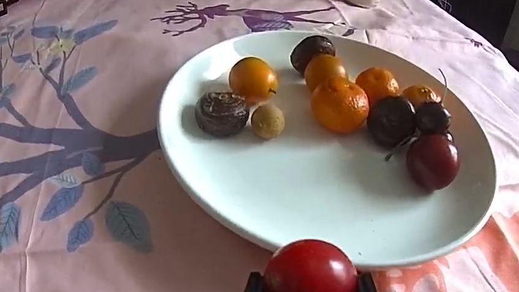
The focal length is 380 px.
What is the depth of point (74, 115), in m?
0.263
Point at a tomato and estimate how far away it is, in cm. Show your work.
Location: (310, 280)
Opposite edges: (263, 283), (356, 283)
Size in the image = 356 - 263 = 93 px
Real size ~ 2.9 cm
Distance = focal length * real size / size in the image = 380 * 2.9 / 93 = 11.8 cm
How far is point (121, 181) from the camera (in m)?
0.231
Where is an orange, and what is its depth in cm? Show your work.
Location: (340, 105)
Opposite edges: (313, 91), (365, 119)
Size in the image = sqrt((365 - 313)**2 + (119 - 91)**2) = 59 px
Real size ~ 4.5 cm
Distance = focal length * real size / size in the image = 380 * 4.5 / 59 = 29.0 cm
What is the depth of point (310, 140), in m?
0.284
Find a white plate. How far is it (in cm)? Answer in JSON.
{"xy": [317, 183], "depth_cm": 25.7}
